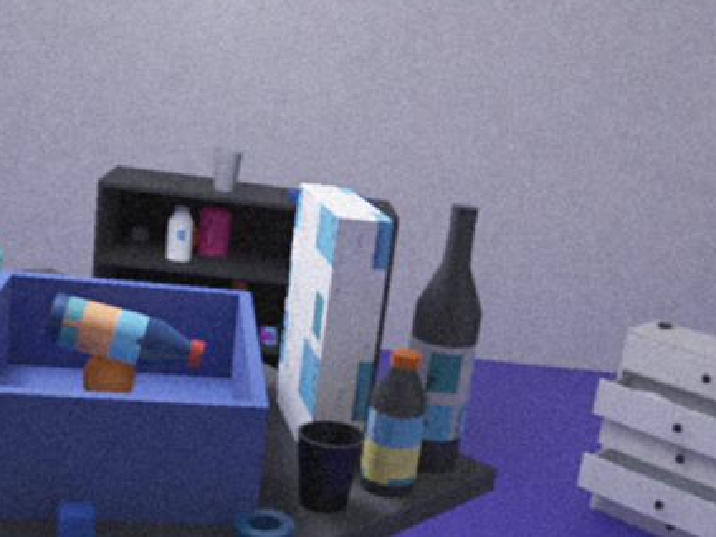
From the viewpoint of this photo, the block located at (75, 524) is 83.5 cm away.
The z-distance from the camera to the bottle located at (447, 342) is 103.7 cm.
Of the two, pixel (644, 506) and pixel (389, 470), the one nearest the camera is pixel (389, 470).
